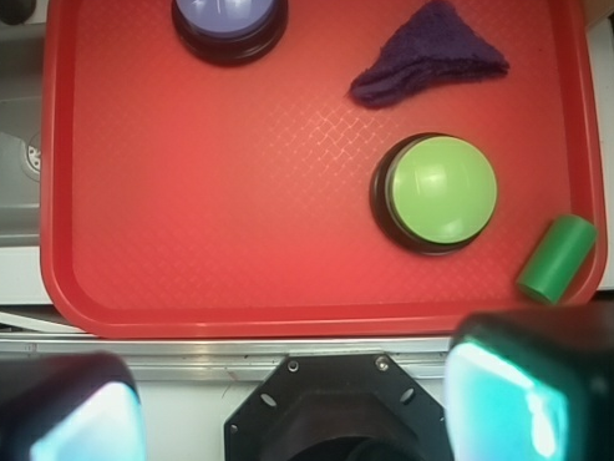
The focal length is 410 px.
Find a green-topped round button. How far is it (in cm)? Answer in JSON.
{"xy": [440, 182], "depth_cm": 27.0}
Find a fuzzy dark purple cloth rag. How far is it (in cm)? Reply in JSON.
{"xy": [435, 50], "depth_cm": 28.4}
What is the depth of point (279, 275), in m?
0.298
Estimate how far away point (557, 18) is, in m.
0.311
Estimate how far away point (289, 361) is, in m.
0.280
